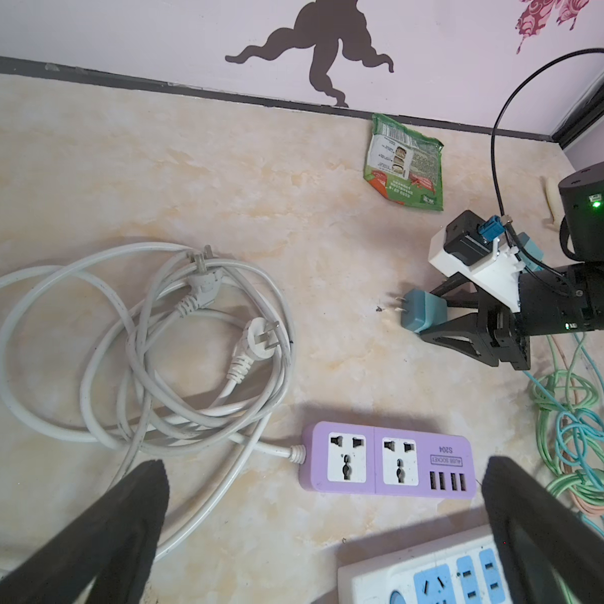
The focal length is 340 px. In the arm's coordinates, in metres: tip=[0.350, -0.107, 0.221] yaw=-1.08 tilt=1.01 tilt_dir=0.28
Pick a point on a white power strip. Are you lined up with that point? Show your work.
White power strip: at (446, 571)
Going straight down, the gripper lands at: (236, 487)
Error right in the picture ≈ 0.168 m
Error up in the picture ≈ -0.057 m
Picture right, in the arm's axes = (cos(yaw), sin(yaw)) = (cos(-1.08), sin(-1.08)) = (0.471, -0.882)
Picture up, in the arm's axes = (-sin(yaw), cos(yaw)) = (0.882, 0.471)
Move = error right * picture right + error up * picture up = 0.168 * (0.471, -0.882) + (-0.057) * (0.882, 0.471) = (0.029, -0.175) m
Target = tip + move = (0.350, -0.107) + (0.029, -0.175) = (0.379, -0.282) m
Length of the move = sqrt(0.029^2 + (-0.175)^2) = 0.177 m
Lined up (within 0.02 m)? 0.177 >= 0.02, so no
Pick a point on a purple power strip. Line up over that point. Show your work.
Purple power strip: at (359, 458)
Going straight down, the gripper lands at: (236, 487)
Error right in the picture ≈ 0.094 m
Error up in the picture ≈ 0.019 m
Picture right, in the arm's axes = (cos(yaw), sin(yaw)) = (cos(-1.08), sin(-1.08)) = (0.471, -0.882)
Picture up, in the arm's axes = (-sin(yaw), cos(yaw)) = (0.882, 0.471)
Move = error right * picture right + error up * picture up = 0.094 * (0.471, -0.882) + 0.019 * (0.882, 0.471) = (0.061, -0.074) m
Target = tip + move = (0.350, -0.107) + (0.061, -0.074) = (0.411, -0.181) m
Length of the move = sqrt(0.061^2 + (-0.074)^2) = 0.096 m
Lined up to begin with (within 0.02 m)? 0.096 >= 0.02, so no
